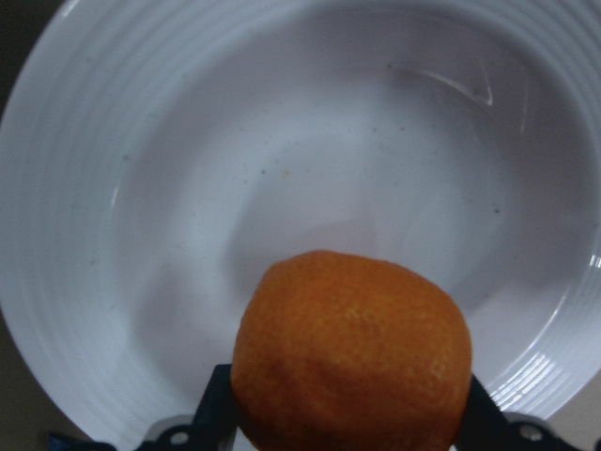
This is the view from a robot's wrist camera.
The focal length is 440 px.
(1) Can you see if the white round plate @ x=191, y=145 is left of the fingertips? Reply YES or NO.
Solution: YES
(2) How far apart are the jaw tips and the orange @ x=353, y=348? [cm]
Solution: 4 cm
